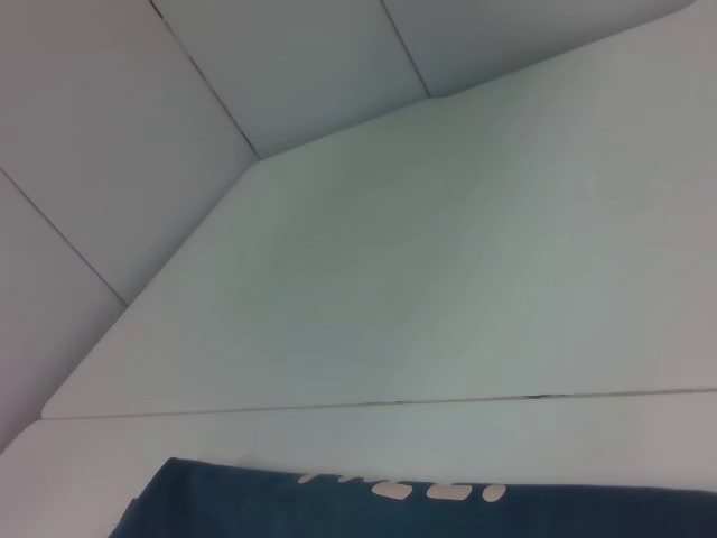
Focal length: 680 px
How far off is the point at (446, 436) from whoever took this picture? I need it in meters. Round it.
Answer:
0.47 meters
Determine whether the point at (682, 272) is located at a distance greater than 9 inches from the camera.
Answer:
yes
